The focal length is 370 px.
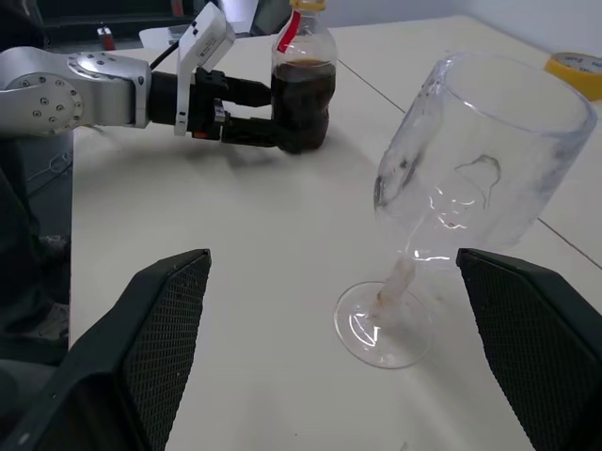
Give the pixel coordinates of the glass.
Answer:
(469, 169)

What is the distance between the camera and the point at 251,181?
1.155ft

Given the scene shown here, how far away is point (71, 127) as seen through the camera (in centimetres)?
31.0

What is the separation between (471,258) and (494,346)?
2.2 cm

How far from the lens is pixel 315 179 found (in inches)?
14.12

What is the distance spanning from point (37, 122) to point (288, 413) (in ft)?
0.957

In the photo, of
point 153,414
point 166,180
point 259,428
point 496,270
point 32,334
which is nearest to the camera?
point 153,414

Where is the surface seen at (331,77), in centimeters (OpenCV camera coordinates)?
(3.4, -14.1, 34.9)

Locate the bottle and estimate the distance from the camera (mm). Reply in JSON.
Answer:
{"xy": [303, 90], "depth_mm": 339}

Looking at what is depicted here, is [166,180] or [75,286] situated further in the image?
[166,180]

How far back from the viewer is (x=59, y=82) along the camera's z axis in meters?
0.287

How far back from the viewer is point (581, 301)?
0.068m

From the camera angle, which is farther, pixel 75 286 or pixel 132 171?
pixel 132 171

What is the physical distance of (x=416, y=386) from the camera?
0.222 meters

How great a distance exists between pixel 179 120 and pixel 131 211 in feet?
0.299

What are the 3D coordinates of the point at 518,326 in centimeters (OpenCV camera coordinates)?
(4.6, 2.1, 7.6)

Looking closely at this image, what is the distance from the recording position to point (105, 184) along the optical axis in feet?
1.119

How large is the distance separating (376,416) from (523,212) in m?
0.139

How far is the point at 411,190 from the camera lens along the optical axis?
0.147 m
